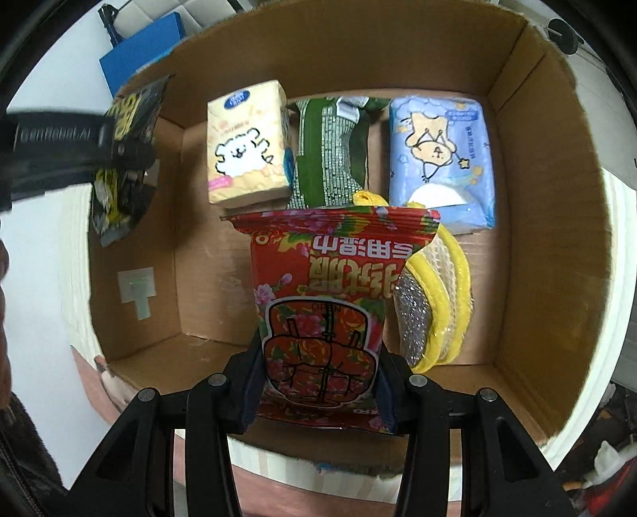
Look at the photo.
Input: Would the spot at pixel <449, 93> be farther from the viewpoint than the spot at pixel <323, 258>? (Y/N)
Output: Y
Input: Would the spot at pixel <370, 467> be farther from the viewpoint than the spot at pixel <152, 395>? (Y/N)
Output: Y
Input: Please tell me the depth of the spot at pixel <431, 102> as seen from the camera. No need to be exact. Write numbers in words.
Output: one hundred twenty-one millimetres
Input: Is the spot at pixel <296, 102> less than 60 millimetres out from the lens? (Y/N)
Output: N
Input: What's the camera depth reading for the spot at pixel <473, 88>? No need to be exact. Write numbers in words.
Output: one hundred twenty-seven millimetres
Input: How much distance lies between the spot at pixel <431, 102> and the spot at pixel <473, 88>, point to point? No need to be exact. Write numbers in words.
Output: sixty-six millimetres
